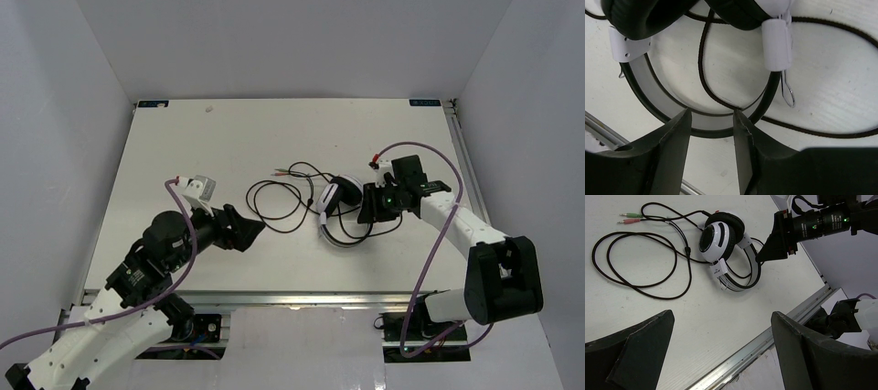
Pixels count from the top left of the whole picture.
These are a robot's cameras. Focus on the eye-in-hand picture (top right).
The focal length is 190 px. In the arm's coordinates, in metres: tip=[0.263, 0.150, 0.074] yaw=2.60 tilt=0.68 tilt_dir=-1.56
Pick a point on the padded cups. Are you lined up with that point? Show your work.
Padded cups: at (646, 6)
Spot straight below the gripper: (737, 91)
Error right in the picture ~ -0.037 m
Error up in the picture ~ 0.077 m
Picture right, in the arm's axes = (cos(yaw), sin(yaw)) = (cos(2.60), sin(2.60)) = (-0.857, 0.516)
Picture up, in the arm's axes = (-sin(yaw), cos(yaw)) = (-0.516, -0.857)
Move = error right * picture right + error up * picture up = -0.037 * (-0.857, 0.516) + 0.077 * (-0.516, -0.857) = (-0.008, -0.085) m
New position = tip + move = (0.263, 0.150) + (-0.008, -0.085) = (0.255, 0.065) m
Length of the move = sqrt((-0.008)**2 + (-0.085)**2) = 0.085 m
Lined up (within 0.02 m)? 0.085 >= 0.02, so no
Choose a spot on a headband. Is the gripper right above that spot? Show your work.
Headband: at (711, 125)
Spot straight below the gripper: (737, 91)
Error right in the picture ~ -0.021 m
Error up in the picture ~ -0.035 m
Picture right, in the arm's axes = (cos(yaw), sin(yaw)) = (cos(2.60), sin(2.60)) = (-0.857, 0.516)
Picture up, in the arm's axes = (-sin(yaw), cos(yaw)) = (-0.516, -0.857)
Move = error right * picture right + error up * picture up = -0.021 * (-0.857, 0.516) + (-0.035) * (-0.516, -0.857) = (0.036, 0.019) m
New position = tip + move = (0.263, 0.150) + (0.036, 0.019) = (0.299, 0.169) m
Length of the move = sqrt(0.036**2 + 0.019**2) = 0.041 m
Lined up (within 0.02 m)? 0.041 >= 0.02, so no
